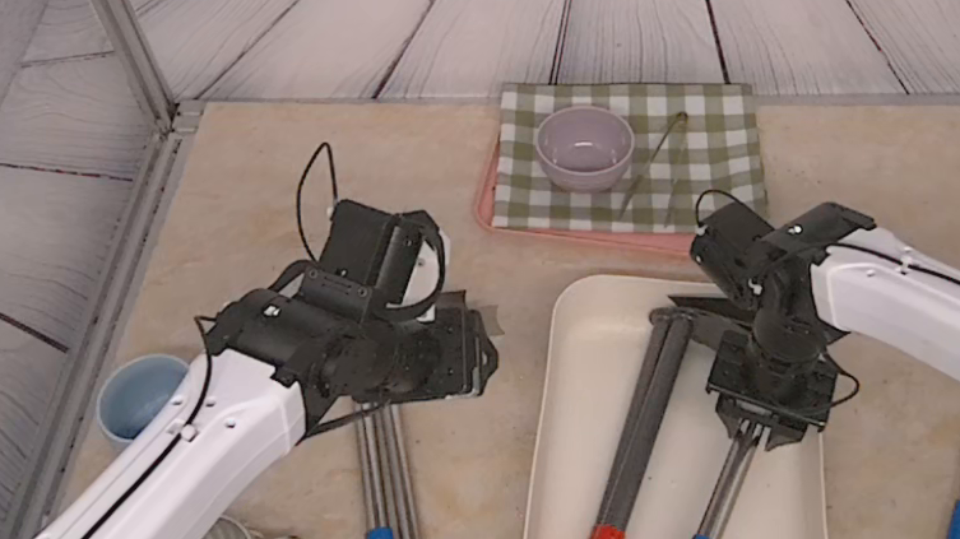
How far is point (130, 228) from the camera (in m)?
1.159
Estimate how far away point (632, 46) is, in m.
1.212
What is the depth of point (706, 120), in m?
1.210
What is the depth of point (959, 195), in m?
1.150
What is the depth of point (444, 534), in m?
0.883
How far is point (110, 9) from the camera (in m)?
1.125
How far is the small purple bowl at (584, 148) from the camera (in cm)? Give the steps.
Opposite edges: (536, 148), (631, 148)
Real span ~ 11.1 cm
Span in the image = 631 - 536 = 95 px
Focal length ~ 960 px
Distance from the camera = focal length * real span / span in the image = 960 * 11.1 / 95 = 112.2 cm
